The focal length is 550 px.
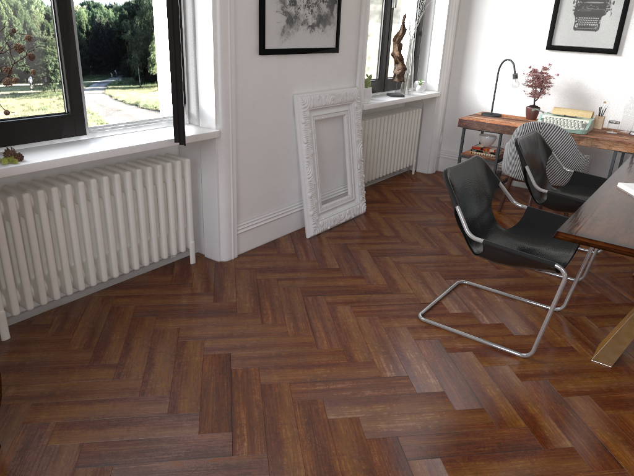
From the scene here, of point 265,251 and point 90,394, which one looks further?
point 265,251

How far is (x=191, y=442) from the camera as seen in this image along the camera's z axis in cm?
218

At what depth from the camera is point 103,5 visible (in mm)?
6097

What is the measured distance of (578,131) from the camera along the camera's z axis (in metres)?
4.73

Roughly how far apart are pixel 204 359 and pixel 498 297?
1.88 m

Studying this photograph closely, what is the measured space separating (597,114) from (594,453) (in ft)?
13.2

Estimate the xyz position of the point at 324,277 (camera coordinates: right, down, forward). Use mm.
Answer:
(51, 180, 3622)

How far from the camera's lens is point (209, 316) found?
309 cm

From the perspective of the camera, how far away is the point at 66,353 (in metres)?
2.70

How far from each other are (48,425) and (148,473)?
53cm

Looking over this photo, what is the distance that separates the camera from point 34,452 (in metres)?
2.09

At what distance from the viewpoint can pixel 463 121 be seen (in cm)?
526

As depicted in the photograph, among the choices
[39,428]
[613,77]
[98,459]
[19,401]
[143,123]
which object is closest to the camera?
[98,459]

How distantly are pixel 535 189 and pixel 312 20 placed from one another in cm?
199

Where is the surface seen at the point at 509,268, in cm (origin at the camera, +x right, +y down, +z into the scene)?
(136, 13, 388)

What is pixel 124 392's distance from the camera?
96.2 inches

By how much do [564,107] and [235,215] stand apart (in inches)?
143

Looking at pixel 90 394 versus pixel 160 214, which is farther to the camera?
pixel 160 214

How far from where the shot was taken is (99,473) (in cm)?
201

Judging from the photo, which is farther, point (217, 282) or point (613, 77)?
point (613, 77)

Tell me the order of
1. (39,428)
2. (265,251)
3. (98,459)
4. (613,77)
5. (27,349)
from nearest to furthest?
(98,459) < (39,428) < (27,349) < (265,251) < (613,77)

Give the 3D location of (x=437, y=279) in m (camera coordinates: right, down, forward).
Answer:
(0.81, 0.20, 3.67)

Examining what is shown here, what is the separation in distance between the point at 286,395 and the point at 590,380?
149cm
